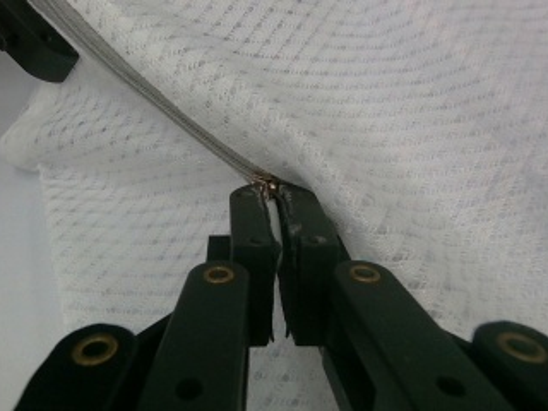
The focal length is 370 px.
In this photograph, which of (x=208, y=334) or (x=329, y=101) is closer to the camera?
(x=208, y=334)

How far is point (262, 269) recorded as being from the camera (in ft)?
0.256

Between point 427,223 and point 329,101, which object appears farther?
point 329,101

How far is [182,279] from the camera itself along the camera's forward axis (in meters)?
0.117

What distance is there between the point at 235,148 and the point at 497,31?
110 mm

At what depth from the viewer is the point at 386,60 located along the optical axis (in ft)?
0.487

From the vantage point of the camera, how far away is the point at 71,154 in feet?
0.473

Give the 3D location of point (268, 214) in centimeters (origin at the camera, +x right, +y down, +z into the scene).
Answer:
(-0.2, 0.2, 9.0)

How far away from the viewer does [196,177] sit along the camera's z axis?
0.430 ft

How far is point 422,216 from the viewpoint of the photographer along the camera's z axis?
0.109 meters

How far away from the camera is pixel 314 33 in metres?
0.148

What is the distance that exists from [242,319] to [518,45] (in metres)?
0.144

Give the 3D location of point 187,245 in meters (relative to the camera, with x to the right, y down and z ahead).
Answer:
(-0.029, 0.013, 0.123)

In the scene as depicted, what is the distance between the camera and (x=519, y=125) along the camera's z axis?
0.420ft

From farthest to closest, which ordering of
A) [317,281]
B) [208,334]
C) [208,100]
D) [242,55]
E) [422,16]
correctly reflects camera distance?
[422,16], [242,55], [208,100], [317,281], [208,334]

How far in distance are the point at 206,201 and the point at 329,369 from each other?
0.071 m

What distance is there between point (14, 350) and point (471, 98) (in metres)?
0.190

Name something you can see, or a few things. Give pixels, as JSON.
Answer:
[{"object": "mesh bag", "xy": [416, 129]}]
